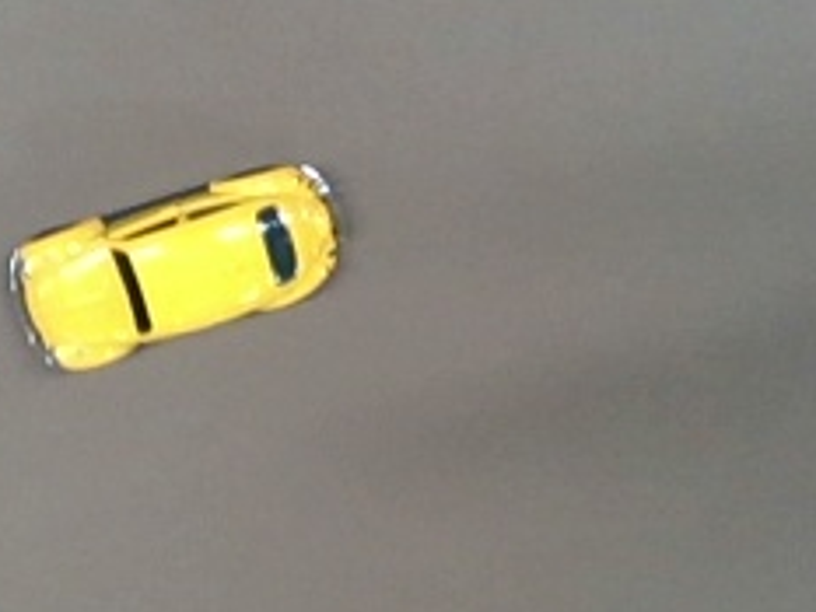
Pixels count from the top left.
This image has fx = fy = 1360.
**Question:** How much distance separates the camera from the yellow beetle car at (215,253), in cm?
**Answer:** about 44.3 cm

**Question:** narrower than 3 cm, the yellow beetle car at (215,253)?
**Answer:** no

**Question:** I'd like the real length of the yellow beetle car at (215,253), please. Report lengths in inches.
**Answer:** about 4.3 in

